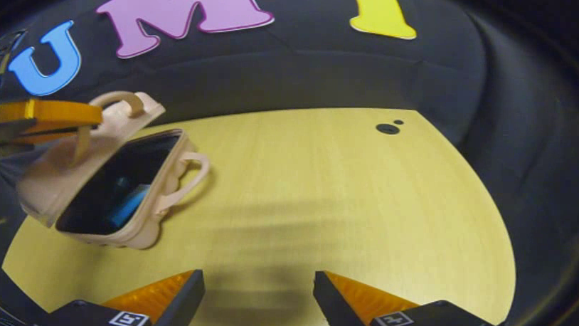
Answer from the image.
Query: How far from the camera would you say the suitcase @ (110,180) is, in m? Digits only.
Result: 0.400
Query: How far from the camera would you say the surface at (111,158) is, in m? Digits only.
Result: 0.414
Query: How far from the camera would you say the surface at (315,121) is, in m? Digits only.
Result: 0.543
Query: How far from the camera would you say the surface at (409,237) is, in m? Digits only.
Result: 0.283
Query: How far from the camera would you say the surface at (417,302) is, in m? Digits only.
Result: 0.202
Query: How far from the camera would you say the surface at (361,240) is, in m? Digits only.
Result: 0.289
